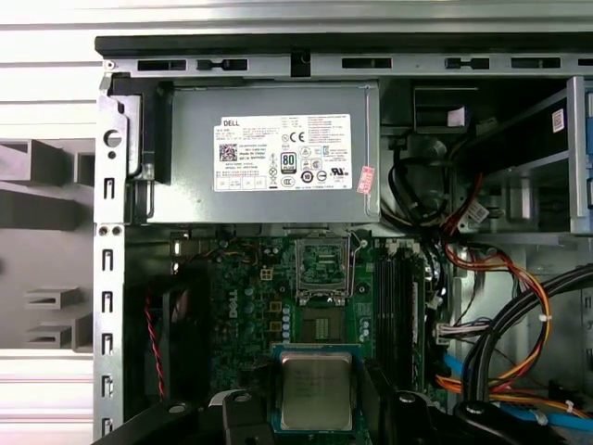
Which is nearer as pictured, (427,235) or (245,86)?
(245,86)

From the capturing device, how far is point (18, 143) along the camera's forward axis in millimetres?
327

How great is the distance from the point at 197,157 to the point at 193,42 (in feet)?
0.20

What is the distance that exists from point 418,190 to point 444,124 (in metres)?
0.15

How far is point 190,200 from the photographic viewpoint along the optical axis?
20.7 cm

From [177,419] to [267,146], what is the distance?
0.486 feet

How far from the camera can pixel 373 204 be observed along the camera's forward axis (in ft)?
0.67

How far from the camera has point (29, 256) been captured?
36.1cm

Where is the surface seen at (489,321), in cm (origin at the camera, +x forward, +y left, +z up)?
(29.4, -15.6, -7.6)

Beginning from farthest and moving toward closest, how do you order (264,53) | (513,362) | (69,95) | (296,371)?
(69,95) > (513,362) > (264,53) > (296,371)

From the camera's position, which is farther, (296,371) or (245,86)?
(245,86)

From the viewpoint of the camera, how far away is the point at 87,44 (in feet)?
1.22

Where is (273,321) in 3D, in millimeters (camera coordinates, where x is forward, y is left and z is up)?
(344, 22, -88)

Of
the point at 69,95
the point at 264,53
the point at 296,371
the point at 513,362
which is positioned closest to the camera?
the point at 296,371

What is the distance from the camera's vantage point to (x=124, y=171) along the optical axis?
0.19 meters

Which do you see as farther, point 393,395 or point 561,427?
point 561,427

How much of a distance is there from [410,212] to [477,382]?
0.491 feet

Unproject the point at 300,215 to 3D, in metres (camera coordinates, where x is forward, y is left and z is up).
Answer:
(0.206, -0.002, 0.006)

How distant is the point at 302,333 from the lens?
13.47 inches

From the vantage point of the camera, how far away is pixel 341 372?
0.15 m

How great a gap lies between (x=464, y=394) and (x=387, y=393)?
0.705ft

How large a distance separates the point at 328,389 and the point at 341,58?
0.17 m

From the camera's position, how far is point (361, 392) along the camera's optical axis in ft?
0.45
